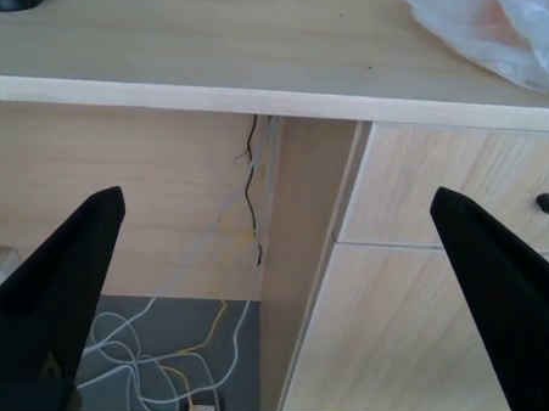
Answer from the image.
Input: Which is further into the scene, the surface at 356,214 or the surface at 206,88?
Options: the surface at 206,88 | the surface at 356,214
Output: the surface at 356,214
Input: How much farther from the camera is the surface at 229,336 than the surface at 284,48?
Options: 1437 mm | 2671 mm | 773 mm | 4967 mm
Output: 773 mm
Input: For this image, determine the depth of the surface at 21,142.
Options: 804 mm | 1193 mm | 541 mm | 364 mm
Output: 804 mm
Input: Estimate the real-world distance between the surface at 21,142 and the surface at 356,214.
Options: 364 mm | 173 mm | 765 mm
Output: 765 mm
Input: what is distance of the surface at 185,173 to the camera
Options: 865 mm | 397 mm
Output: 865 mm
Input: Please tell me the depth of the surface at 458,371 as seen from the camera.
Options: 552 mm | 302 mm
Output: 552 mm
